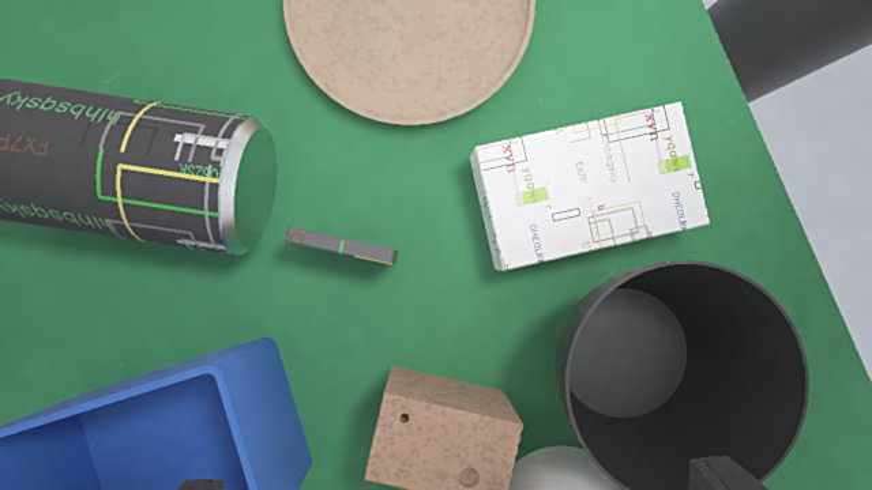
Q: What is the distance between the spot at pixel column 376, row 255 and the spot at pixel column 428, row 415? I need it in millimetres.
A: 75
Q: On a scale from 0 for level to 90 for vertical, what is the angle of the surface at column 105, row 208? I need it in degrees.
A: 39
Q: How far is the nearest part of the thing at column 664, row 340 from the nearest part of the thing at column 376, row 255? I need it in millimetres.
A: 84
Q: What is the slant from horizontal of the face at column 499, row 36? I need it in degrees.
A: 15
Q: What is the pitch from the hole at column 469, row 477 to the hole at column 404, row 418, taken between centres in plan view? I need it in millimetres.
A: 38
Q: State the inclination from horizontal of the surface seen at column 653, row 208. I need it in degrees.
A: 0
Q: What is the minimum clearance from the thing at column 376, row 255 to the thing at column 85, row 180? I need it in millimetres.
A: 18
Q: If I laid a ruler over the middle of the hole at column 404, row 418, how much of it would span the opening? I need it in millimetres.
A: 4
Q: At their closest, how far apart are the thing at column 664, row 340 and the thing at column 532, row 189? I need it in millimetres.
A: 15
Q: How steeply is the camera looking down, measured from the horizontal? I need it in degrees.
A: 88
